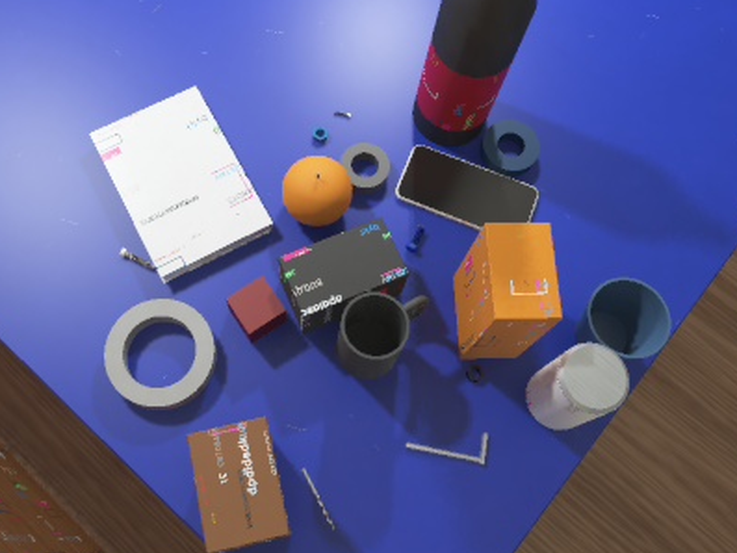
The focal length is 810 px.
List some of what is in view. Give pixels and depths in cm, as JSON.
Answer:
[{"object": "bottle", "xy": [476, 39], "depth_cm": 76.0}, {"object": "box", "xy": [505, 290], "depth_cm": 73.9}, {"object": "phone", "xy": [463, 190], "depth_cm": 94.2}]

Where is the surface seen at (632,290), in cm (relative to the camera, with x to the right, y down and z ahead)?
(27.2, 1.4, 86.3)

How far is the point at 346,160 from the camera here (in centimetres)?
93.0

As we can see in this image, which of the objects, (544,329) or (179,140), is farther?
(179,140)

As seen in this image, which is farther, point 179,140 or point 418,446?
point 179,140

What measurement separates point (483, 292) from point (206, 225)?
0.32 metres

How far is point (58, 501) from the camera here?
64.61 inches

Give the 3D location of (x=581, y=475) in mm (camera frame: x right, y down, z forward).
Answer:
(440, 411, 1748)

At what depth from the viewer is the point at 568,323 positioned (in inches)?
35.93

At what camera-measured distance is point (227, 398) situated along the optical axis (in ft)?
2.81

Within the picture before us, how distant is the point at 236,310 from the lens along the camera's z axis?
83.9 centimetres

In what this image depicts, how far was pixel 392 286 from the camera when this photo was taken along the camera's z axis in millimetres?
857

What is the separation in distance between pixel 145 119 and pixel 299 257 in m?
0.26

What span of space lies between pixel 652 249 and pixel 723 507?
103.1cm

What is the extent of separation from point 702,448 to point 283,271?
4.229ft

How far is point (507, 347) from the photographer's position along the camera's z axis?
84.5 centimetres

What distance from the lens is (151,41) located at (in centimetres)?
97.9
